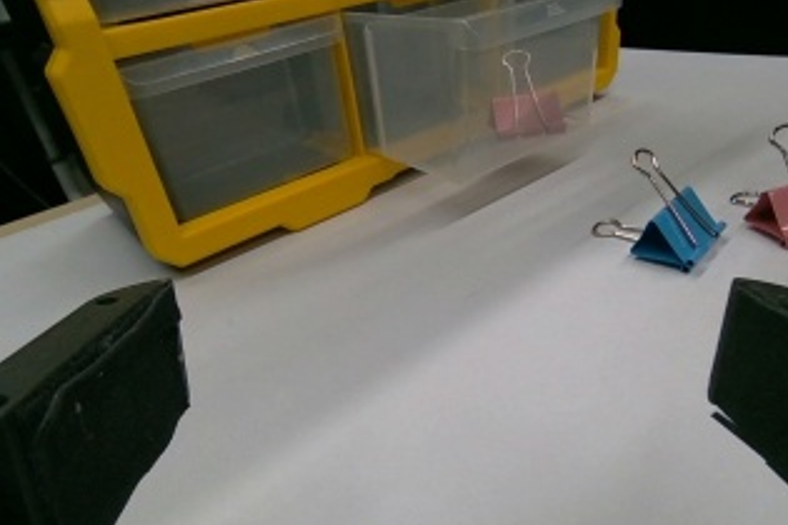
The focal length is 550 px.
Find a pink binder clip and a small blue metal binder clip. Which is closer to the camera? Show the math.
Pink binder clip: at (526, 116), depth ≈ 29.5 cm
Small blue metal binder clip: at (676, 238), depth ≈ 23.9 cm
Compare the depths: 23.9 < 29.5
Closer: small blue metal binder clip
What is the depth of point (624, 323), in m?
0.22
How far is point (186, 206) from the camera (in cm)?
28.4
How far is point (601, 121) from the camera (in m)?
0.42
